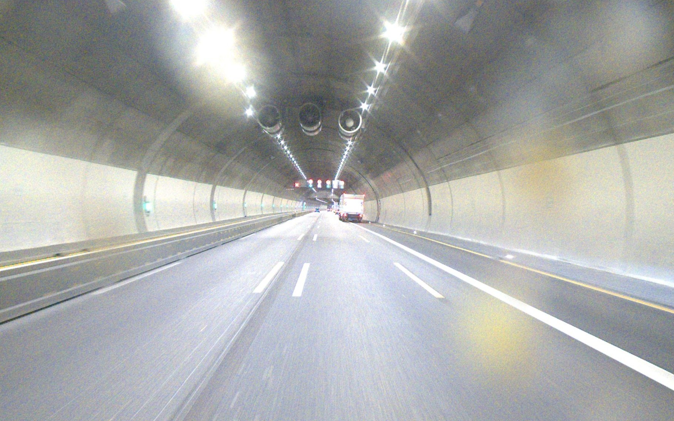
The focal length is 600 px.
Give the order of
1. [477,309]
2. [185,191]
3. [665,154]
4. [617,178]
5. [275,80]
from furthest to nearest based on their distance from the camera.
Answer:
[185,191] → [275,80] → [617,178] → [665,154] → [477,309]

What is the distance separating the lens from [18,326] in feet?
25.3

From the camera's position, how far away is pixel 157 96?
83.2ft

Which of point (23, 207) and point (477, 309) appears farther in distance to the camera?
point (23, 207)

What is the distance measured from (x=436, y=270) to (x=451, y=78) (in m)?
9.30

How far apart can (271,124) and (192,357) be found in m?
32.4

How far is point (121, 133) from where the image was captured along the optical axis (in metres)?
25.2

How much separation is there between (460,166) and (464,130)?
4.50 m

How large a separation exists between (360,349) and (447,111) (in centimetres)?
2059

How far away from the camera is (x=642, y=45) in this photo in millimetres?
11487

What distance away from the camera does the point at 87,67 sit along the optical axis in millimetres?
18817

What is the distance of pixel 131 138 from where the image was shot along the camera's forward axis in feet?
87.6

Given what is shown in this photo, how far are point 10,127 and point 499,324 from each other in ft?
50.3

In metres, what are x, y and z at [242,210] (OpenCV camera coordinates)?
(-10.92, -0.02, 68.79)

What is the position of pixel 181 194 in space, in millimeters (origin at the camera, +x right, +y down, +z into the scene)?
(-10305, -1034, 39784)

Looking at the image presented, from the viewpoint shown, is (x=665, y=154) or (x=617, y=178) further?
(x=617, y=178)

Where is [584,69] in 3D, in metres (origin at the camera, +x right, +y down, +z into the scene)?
(5.78, -3.14, 13.87)

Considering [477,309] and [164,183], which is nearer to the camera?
[477,309]

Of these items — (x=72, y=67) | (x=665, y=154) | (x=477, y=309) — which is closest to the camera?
(x=477, y=309)

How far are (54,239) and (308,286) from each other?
1307cm

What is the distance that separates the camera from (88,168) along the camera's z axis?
78.0 ft

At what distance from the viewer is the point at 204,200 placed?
4737 cm

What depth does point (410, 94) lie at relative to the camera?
2764 centimetres
